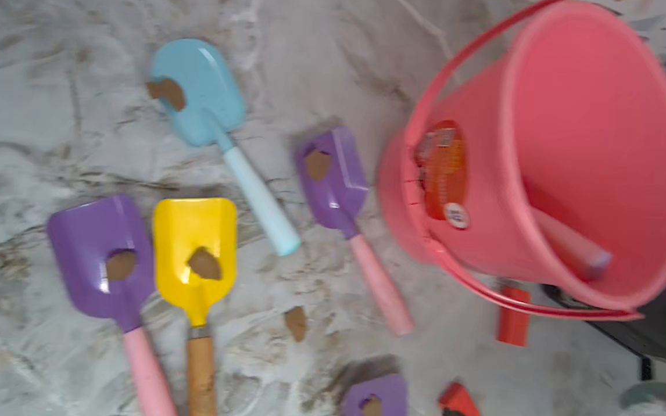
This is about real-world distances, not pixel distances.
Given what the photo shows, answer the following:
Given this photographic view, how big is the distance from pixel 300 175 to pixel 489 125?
16.5 centimetres

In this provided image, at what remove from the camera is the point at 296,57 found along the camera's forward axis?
1.316 ft

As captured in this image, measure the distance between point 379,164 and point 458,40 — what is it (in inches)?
7.76

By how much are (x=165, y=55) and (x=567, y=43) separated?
332 mm

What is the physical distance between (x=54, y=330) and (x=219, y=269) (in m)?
0.13

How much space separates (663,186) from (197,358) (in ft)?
1.33

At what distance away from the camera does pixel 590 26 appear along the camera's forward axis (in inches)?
13.09

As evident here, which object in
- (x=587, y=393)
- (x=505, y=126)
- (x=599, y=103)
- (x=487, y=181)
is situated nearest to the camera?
(x=505, y=126)

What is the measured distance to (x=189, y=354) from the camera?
307 millimetres

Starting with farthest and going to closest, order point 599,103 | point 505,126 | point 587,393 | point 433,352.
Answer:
point 587,393 → point 433,352 → point 599,103 → point 505,126

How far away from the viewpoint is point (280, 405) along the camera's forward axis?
35.5 cm

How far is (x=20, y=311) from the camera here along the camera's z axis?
0.877 feet

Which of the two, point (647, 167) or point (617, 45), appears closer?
point (617, 45)

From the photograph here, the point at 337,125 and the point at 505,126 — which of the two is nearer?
the point at 505,126

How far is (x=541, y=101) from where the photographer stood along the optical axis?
0.40 meters

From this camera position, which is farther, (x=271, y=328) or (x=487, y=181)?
(x=271, y=328)

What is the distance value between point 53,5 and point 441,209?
0.36 m

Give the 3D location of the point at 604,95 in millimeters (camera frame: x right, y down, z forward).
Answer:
(234, -92, 377)

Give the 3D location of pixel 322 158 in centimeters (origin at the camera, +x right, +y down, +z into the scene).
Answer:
(-1.3, -4.4, 38.1)

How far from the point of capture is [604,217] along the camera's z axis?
38.4 centimetres

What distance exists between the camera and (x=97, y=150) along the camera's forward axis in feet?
1.00

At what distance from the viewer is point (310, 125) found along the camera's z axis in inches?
15.75

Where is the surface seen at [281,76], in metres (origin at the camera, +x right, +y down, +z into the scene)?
(-0.054, -0.123, 0.391)
